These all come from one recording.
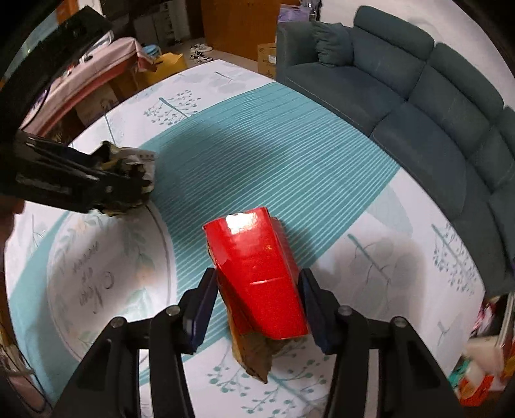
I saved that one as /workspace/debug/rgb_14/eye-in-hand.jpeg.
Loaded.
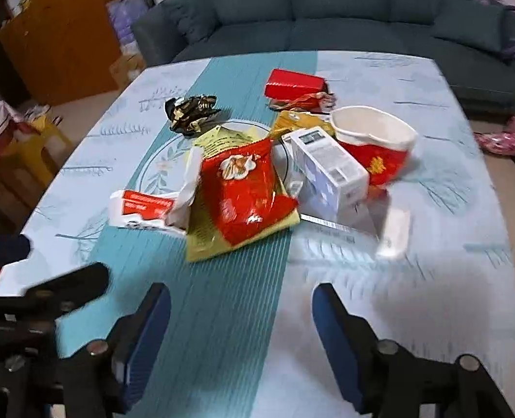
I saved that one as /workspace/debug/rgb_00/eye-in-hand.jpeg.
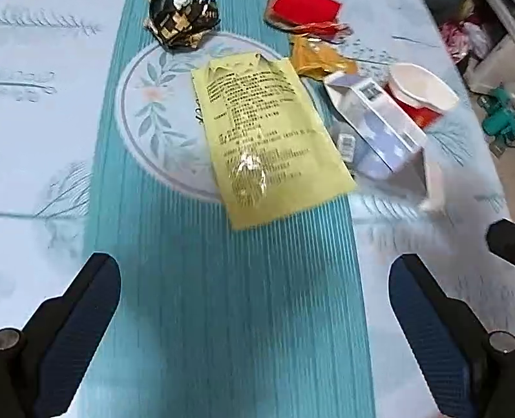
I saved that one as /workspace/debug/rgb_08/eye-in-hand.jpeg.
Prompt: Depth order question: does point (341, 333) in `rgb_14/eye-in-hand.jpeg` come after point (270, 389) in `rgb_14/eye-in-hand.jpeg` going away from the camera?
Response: no

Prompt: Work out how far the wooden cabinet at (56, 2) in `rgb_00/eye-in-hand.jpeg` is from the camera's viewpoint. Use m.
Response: 1.416

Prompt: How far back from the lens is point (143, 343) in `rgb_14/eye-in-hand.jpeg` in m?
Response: 0.058

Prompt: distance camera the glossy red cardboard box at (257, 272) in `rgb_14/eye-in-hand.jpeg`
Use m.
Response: 0.097

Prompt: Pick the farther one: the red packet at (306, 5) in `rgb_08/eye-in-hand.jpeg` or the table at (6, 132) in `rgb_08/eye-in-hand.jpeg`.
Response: red packet

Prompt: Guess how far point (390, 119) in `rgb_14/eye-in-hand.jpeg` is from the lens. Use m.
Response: 0.691

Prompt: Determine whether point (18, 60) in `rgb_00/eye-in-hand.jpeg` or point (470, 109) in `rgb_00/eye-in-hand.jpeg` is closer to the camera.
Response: point (470, 109) in `rgb_00/eye-in-hand.jpeg`

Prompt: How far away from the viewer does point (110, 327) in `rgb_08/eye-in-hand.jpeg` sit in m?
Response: 0.259

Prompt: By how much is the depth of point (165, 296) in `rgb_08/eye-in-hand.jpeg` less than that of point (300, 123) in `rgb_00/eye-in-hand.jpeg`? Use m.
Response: 0.078

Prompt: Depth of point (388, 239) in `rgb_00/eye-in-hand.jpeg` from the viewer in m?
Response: 0.252

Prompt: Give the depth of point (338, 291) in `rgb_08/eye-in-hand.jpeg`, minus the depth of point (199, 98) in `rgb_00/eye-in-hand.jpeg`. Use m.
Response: -0.066

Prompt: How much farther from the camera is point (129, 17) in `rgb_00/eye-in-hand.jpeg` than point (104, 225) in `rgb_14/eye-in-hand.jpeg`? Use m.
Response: 1.427

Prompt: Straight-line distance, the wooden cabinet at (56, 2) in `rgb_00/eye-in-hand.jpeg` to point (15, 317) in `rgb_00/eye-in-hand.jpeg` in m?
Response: 2.481

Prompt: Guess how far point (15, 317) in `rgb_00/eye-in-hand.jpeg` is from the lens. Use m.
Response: 0.078

